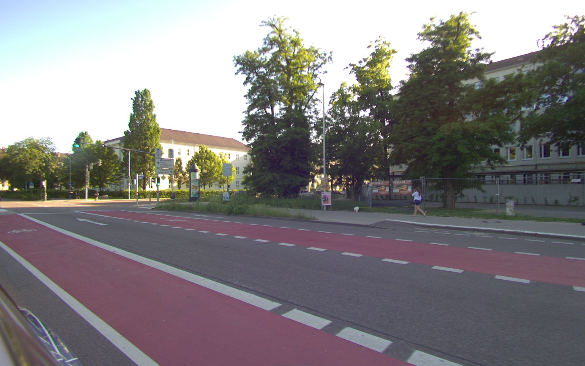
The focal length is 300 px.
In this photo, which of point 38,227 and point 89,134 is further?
point 89,134

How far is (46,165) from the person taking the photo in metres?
50.3

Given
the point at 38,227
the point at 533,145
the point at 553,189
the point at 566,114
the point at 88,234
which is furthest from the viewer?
the point at 533,145

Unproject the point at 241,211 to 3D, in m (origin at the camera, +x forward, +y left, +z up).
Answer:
(19.55, 2.98, -1.86)

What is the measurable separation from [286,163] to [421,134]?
1158cm

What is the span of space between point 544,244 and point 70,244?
13.2 m

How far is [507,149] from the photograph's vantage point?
136 ft

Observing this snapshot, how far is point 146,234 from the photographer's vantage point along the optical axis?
33.2ft

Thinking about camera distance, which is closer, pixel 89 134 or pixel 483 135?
pixel 483 135

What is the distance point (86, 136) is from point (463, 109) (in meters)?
70.9

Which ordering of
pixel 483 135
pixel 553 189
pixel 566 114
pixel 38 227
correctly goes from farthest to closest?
pixel 553 189, pixel 566 114, pixel 483 135, pixel 38 227

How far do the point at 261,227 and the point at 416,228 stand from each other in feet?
21.5

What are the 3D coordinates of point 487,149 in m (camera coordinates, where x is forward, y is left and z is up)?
(21.44, -14.09, 2.23)

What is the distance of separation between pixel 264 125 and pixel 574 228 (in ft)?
76.0

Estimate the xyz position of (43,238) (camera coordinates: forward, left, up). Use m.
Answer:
(9.48, 7.61, -1.70)

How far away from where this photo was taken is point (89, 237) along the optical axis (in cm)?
936

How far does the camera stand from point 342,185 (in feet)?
79.5

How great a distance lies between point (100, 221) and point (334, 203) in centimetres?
1438

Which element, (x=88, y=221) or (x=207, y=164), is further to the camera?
(x=207, y=164)

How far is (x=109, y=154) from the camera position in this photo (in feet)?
198

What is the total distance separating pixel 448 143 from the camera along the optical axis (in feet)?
71.7

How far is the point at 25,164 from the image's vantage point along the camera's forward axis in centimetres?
5139

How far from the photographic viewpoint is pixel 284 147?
2923 cm
